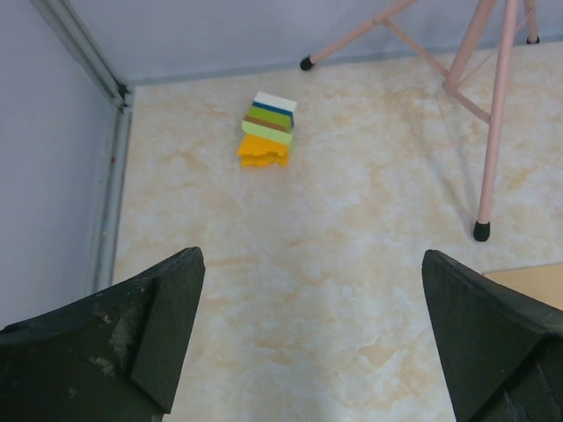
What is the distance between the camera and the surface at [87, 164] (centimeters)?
60.1
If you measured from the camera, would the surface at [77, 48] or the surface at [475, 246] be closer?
surface at [475, 246]
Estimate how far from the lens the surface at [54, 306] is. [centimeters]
49.4
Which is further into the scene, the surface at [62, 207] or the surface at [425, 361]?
surface at [62, 207]
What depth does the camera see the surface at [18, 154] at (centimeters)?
46.5
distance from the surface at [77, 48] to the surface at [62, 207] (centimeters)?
25.1
